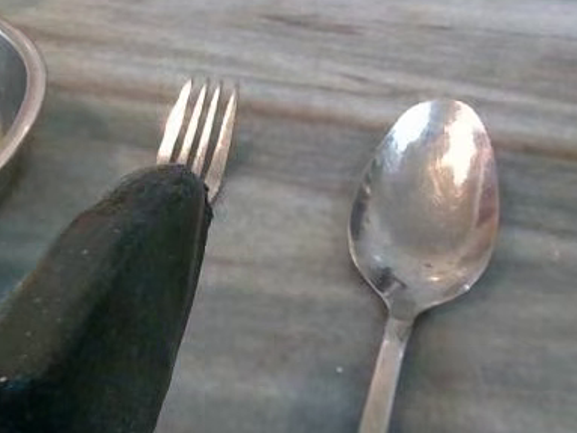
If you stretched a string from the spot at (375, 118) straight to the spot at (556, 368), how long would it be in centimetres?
10.2
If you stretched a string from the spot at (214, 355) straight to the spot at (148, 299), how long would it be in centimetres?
6.8
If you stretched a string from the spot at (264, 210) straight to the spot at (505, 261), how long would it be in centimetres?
6.8
